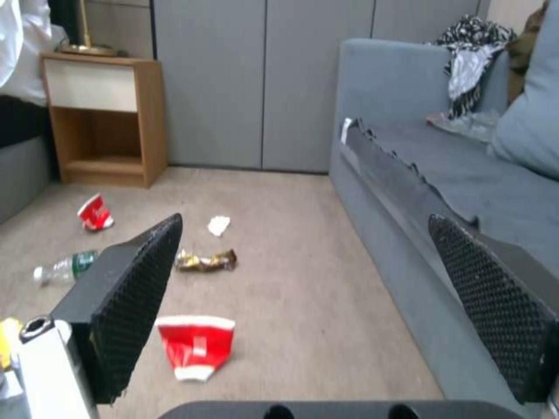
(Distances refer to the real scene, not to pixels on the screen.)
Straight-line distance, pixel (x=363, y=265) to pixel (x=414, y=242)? 0.265 metres.
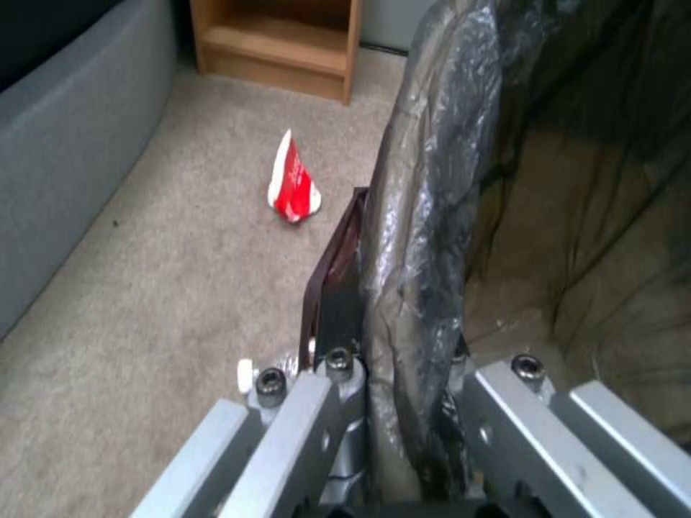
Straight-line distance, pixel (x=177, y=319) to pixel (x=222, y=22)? 0.653 metres.
